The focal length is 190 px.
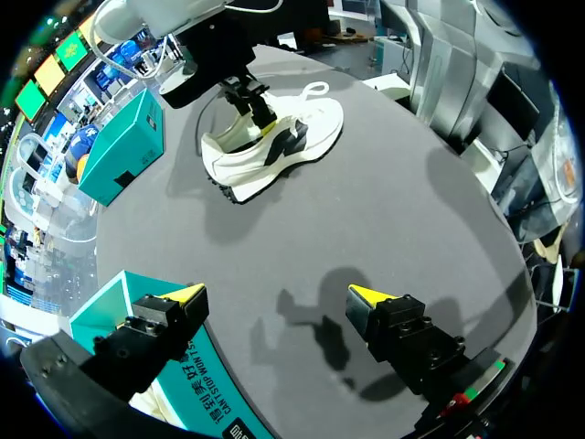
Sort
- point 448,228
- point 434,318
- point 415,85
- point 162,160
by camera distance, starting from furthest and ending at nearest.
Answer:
point 415,85, point 162,160, point 448,228, point 434,318

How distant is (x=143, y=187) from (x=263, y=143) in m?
0.40

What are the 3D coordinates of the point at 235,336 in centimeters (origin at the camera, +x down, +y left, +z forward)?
(18.1, 7.5, 24.9)

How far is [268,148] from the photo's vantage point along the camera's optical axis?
0.925 feet

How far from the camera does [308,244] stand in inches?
11.28

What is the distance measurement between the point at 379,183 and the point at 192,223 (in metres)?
0.35

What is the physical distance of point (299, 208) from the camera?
0.31 meters

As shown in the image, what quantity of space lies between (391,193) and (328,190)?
11.1 centimetres

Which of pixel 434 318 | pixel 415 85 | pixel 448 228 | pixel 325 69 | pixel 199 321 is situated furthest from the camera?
pixel 415 85

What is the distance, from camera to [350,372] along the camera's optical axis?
0.20 m

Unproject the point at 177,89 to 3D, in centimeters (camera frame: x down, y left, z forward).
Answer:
(-13.2, 10.9, 14.3)

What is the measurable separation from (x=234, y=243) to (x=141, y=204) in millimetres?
317

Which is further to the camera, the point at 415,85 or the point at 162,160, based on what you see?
the point at 415,85

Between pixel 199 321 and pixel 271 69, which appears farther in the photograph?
pixel 271 69

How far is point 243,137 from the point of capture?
31.8cm

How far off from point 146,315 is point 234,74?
0.23 metres

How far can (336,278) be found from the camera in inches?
10.18

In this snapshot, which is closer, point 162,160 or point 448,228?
point 448,228

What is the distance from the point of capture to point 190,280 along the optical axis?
29.8 centimetres

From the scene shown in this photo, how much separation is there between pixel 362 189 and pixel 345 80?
39.5cm

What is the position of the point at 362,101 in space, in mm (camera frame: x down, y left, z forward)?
(-291, -196, 395)

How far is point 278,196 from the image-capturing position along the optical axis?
330 mm

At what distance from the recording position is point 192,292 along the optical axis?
0.10 metres
